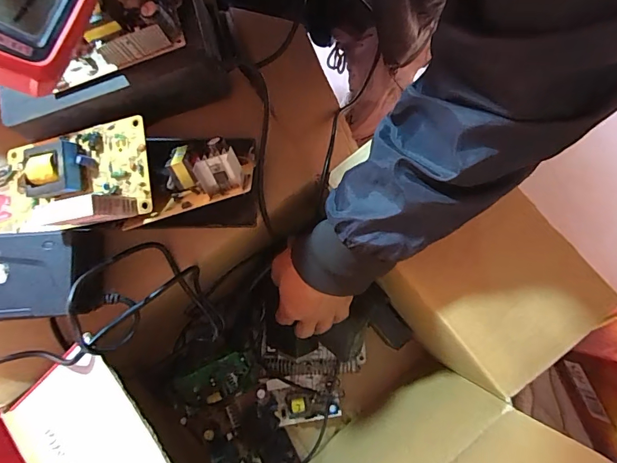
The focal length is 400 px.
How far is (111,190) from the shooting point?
0.347 metres

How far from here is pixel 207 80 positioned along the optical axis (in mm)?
363

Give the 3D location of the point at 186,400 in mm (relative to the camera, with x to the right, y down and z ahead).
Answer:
(-178, 244, 622)

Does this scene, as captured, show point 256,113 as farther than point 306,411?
No

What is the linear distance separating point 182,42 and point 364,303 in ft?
1.238

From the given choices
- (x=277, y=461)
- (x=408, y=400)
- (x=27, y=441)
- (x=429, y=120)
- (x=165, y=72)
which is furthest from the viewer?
(x=277, y=461)

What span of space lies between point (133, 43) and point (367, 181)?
8.60 inches

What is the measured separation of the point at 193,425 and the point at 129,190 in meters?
0.417

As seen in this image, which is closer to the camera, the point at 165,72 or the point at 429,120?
the point at 429,120

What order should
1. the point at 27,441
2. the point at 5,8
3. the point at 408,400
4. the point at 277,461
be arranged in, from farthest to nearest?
1. the point at 277,461
2. the point at 408,400
3. the point at 27,441
4. the point at 5,8

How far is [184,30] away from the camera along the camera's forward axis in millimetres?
329

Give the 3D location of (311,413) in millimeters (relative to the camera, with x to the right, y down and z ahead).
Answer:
(5, 267, 635)

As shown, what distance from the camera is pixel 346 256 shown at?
37.0 centimetres

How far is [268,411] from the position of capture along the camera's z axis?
625 mm

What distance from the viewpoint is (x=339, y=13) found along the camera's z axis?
57.9 centimetres

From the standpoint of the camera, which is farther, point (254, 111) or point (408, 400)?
point (408, 400)

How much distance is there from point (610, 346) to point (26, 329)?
0.679m

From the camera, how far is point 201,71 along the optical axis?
0.347 meters

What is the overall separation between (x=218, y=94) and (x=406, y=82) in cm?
33.7

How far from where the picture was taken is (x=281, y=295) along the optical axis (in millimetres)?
441

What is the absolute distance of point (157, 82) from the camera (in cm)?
33.7

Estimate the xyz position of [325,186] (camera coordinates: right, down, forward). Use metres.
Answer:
(0.018, -0.050, 0.424)

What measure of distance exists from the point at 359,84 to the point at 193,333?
46.2 centimetres
